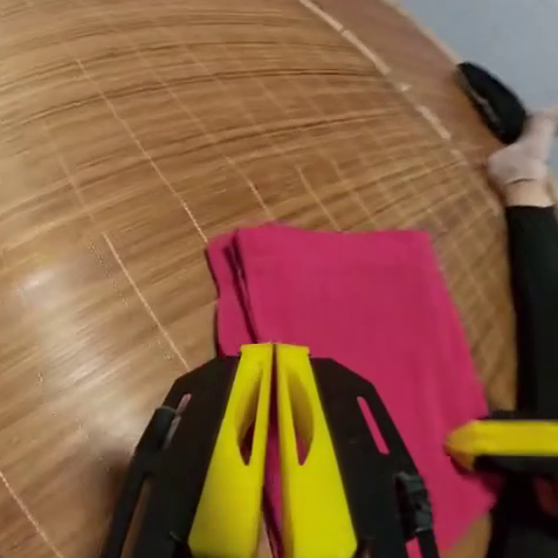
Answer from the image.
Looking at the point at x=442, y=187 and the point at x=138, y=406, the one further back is the point at x=442, y=187.
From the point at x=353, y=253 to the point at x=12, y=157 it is 34.8 centimeters.
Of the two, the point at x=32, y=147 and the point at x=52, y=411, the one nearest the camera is the point at x=52, y=411.
